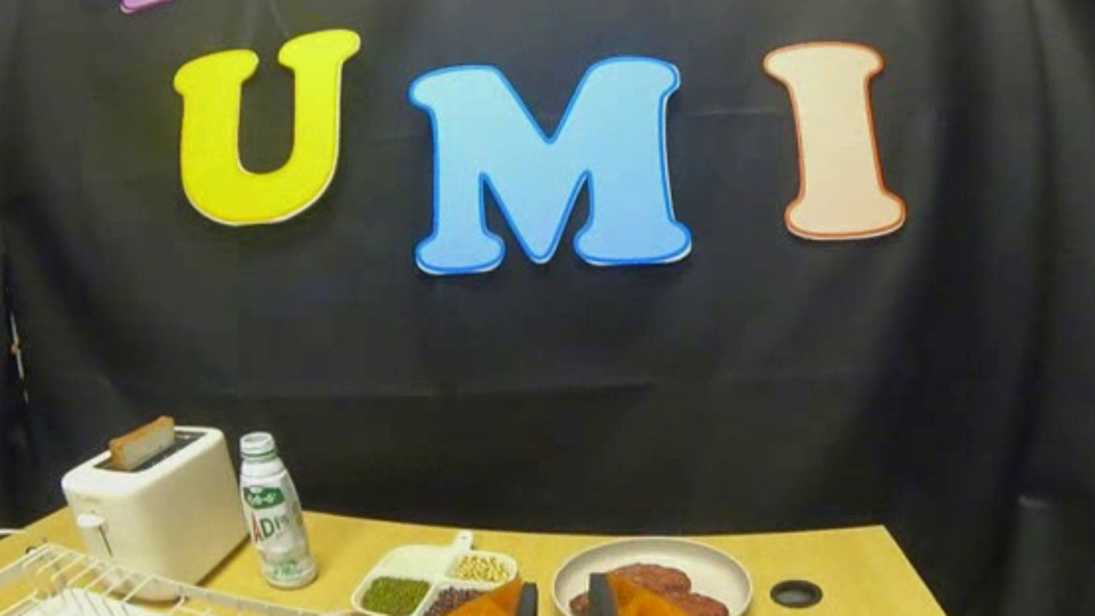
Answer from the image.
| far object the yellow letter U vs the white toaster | The yellow letter U |
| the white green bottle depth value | 0.58 m |
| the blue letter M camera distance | 0.76 m |
